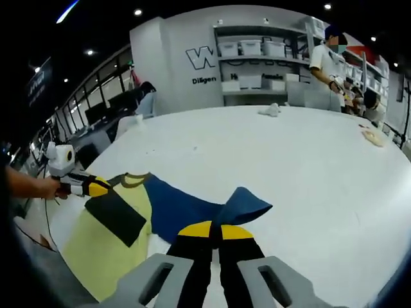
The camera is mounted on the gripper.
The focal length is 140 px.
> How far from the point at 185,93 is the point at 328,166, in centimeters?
Roughly 268.4 cm in a straight line.
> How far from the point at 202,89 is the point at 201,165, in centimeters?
Roughly 240.5 cm in a straight line.
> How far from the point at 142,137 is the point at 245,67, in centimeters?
Roughly 226.3 cm in a straight line.
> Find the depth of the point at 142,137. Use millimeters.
Looks like 739 mm.
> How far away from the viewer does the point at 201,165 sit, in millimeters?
About 431 mm.
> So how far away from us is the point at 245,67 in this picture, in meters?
2.019 m.
